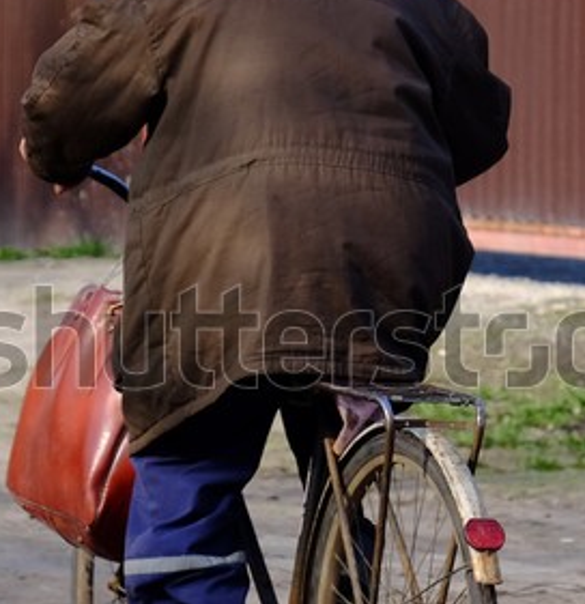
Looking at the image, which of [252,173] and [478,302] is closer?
[252,173]

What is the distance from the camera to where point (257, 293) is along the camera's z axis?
33.3 feet

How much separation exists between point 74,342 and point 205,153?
59.0 inches

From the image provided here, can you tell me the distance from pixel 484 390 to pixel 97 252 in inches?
298

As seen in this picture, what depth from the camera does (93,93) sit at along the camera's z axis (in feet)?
34.3

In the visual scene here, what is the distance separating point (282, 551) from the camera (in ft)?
55.9

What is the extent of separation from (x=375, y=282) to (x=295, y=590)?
797 mm

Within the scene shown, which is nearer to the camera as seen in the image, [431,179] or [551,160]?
[431,179]

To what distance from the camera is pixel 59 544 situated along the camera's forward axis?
17.4 m

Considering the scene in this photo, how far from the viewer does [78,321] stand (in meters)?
11.8

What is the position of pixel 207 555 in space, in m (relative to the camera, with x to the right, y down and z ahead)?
(-0.16, 0.47, 10.63)

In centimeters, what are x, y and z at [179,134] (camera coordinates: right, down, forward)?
(-21, -31, 1044)

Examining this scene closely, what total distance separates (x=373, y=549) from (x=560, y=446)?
10.9m

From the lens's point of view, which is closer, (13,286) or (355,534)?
(355,534)

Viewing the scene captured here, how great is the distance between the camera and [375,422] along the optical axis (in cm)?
1025

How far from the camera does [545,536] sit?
17817 mm

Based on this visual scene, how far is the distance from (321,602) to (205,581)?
22 cm

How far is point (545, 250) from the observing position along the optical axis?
26.9 m

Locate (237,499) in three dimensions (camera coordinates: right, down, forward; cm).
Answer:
(-10, 37, 1076)

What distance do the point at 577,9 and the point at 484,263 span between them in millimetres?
2639

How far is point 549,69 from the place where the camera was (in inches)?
1050
